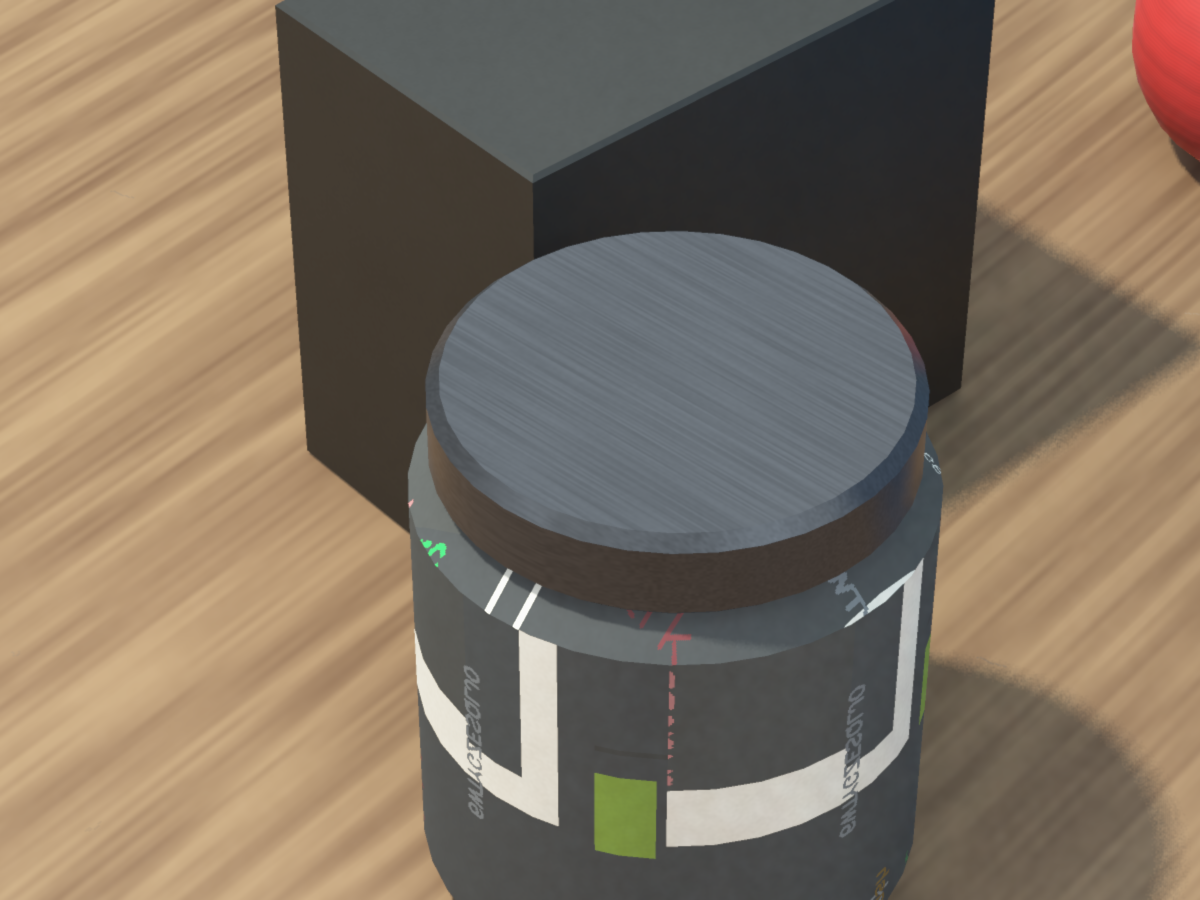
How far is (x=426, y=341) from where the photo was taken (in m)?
0.575

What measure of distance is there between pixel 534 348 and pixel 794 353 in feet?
0.124

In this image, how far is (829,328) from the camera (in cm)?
50.3

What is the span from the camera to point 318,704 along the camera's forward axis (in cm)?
57.9

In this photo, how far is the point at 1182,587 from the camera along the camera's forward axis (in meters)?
0.601

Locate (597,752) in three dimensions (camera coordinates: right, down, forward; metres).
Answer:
(0.000, 0.043, 0.491)

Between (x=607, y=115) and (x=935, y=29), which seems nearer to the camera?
(x=607, y=115)

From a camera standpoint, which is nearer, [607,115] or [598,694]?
[598,694]

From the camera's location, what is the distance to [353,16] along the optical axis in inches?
22.10

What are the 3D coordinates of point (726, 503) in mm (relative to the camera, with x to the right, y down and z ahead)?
(17, 7, 473)

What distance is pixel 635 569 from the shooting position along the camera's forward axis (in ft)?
1.545

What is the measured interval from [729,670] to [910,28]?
5.60 inches

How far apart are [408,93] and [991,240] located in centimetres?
17.1

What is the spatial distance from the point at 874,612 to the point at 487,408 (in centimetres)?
6.2

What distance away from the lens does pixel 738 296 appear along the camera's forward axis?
50.9 centimetres

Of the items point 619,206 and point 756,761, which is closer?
point 756,761

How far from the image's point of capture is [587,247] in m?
0.518

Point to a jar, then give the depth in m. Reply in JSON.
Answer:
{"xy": [673, 579], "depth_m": 0.471}
